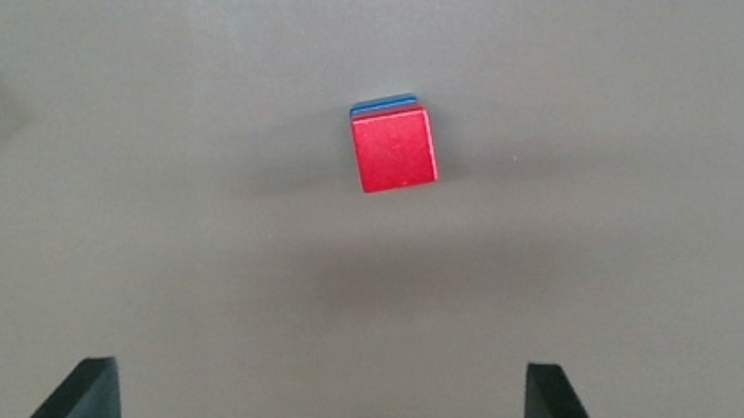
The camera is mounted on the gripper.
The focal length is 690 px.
Operator: Could a parallel gripper set to 3.5 cm close around the red block? (Y/N)
Robot: N
Operator: Camera distance of the red block?
Robot: 45.0 cm
